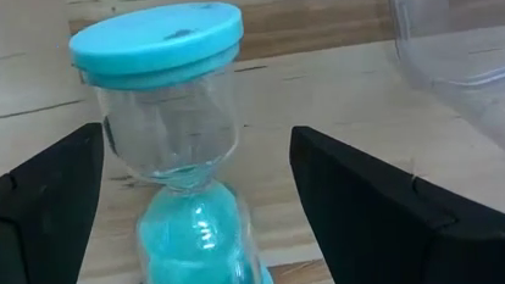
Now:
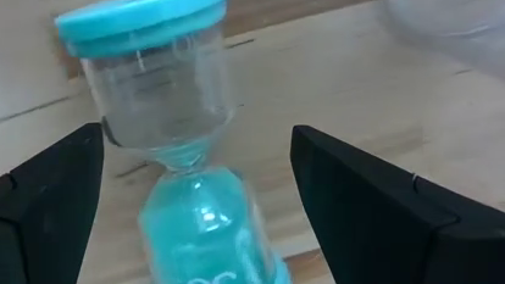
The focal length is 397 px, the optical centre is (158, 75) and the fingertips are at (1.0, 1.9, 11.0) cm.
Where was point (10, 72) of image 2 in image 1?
[26, 70]
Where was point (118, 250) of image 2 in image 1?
[114, 245]
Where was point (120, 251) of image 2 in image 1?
[115, 247]
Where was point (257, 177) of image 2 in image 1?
[255, 192]
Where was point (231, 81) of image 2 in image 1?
[239, 102]
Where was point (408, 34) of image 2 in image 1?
[412, 78]
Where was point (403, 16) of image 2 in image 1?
[412, 60]
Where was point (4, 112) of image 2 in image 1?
[17, 108]
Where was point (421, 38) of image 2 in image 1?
[425, 83]
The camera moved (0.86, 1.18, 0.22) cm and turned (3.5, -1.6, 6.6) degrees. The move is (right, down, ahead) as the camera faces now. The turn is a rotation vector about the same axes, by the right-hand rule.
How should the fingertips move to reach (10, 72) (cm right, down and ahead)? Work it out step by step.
Same point in image 1: (26, 70)
Lens distortion: small
Without the rotation = (26, 70) rotated by (-3.5, 1.6, -6.6) degrees = (40, 109)
Shift in y = 109 - 72 = 37 px
Pixels from centre = 109 - 75 = 34 px
Depth = (focal length * move down - pixels from centre * move ahead) / shift = (397 * 1.18 - 34 * 0.22) / 37 = (468.46 - 7.48) / 37 = 460.98 / 37 = 12.5 cm
Right of the camera = (x - centre x) * depth / focal length = (10 - 158) * 12.5 / 397 = -4.7 cm
Down from the camera = (y - centre y) * depth / focal length = (72 - 75) * 12.5 / 397 = -0.1 cm
From the fingertips = (right, down, depth) - fingertips = (-4.7, -0.1, 12.5) - (1.0, 1.9, 11.0) = (-5.7, -2.0, 1.5) cm
Would the fingertips close on that exact spot? no
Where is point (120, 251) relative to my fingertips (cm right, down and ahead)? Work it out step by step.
Same point in image 1: (115, 247)
Lens distortion: small
Without the rotation = (115, 247) rotated by (-3.5, 1.6, -6.6) degrees = (147, 280)
Shift in y = 280 - 251 = 29 px
Pixels from centre = 280 - 75 = 205 px
Depth = (focal length * move down - pixels from centre * move ahead) / shift = (397 * 1.18 - 205 * 0.22) / 29 = (468.46 - 45.1) / 29 = 423.36 / 29 = 14.6 cm
Right of the camera = (x - centre x) * depth / focal length = (120 - 158) * 14.6 / 397 = -1.4 cm
Down from the camera = (y - centre y) * depth / focal length = (251 - 75) * 14.6 / 397 = 6.5 cm
From the fingertips = (right, down, depth) - fingertips = (-1.4, 6.5, 14.6) - (1.0, 1.9, 11.0) = (-2.4, 4.6, 3.6) cm
Would the fingertips close on that exact spot? no
